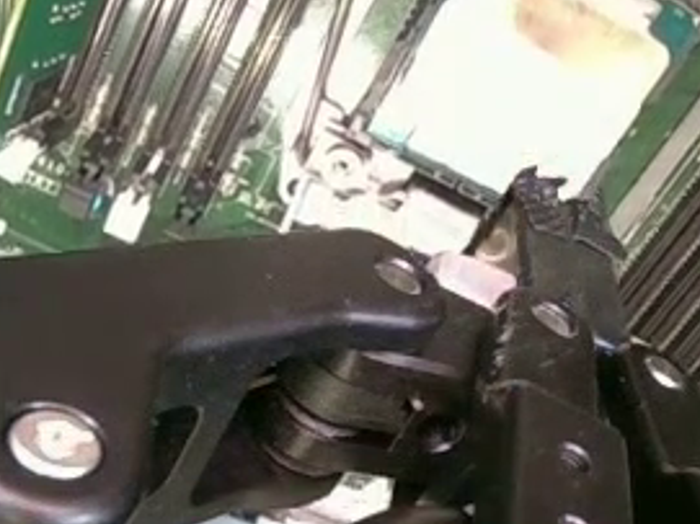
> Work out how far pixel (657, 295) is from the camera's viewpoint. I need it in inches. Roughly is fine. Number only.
9
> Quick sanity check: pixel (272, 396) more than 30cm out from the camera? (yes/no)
no
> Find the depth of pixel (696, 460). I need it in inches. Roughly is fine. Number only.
4
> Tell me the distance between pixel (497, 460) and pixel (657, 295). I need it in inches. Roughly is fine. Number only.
6
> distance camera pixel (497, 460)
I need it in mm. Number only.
87
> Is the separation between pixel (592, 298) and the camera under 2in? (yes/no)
no
